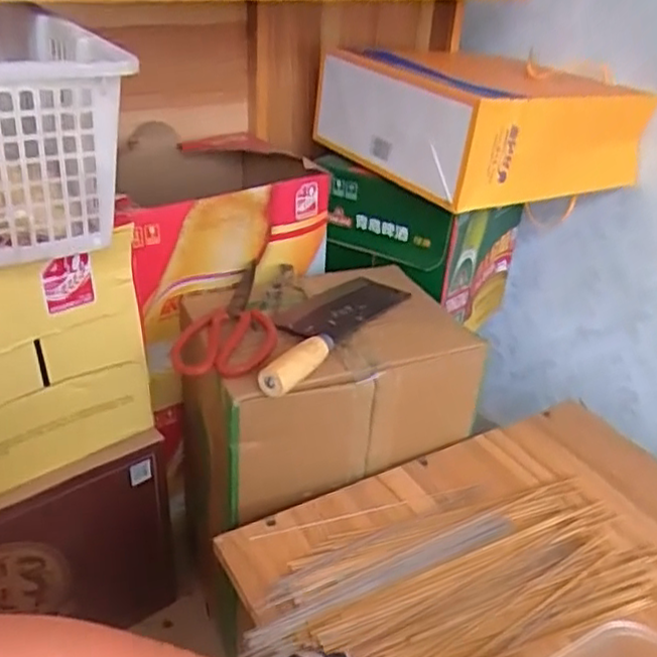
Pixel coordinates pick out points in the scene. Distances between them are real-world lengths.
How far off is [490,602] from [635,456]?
292 mm

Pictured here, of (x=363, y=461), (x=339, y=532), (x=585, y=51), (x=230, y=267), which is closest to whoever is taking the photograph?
(x=339, y=532)

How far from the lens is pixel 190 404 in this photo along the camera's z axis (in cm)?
86.0

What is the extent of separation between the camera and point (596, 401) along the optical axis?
3.635 feet

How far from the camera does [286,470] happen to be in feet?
2.340

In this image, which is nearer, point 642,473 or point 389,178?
point 642,473

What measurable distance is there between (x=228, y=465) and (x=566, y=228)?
0.654 m

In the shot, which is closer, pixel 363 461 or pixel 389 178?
pixel 363 461

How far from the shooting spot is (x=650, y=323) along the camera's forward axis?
999 millimetres

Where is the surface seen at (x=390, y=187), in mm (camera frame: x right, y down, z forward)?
(78, -177, 874)

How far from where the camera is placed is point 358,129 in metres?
0.946

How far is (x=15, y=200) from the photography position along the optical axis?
545mm

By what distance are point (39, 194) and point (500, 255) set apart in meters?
0.721

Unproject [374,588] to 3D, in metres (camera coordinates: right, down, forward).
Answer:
(0.040, 0.229, 0.610)

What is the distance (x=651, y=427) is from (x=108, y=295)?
0.798 m

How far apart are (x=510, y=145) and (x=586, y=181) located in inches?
5.70

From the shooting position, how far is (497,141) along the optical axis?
2.522ft

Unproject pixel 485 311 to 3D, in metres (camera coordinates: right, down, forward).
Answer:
(0.252, -0.027, 1.115)

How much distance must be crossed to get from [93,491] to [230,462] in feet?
0.563

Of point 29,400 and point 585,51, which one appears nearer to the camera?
point 29,400

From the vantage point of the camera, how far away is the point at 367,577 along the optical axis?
0.622m

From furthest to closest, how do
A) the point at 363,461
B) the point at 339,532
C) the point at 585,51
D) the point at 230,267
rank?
the point at 585,51 → the point at 230,267 → the point at 363,461 → the point at 339,532

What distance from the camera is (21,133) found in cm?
52.0
